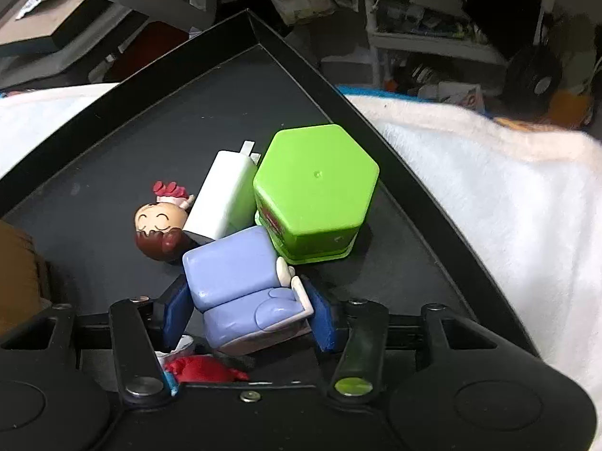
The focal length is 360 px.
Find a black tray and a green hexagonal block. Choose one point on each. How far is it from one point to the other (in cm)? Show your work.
Black tray: at (235, 85), depth ≈ 25.0 cm
Green hexagonal block: at (315, 181), depth ≈ 13.8 cm
Gap in the image plane ≈ 8.4 cm
Depth gap = 25.0 − 13.8 = 11.2 cm
Straight-line distance = √(gap in the image plane² + depth gap²) = √(8.4² + 11.2²) = 14.0 cm
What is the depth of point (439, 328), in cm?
7.4
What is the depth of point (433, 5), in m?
0.465
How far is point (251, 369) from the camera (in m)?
0.155
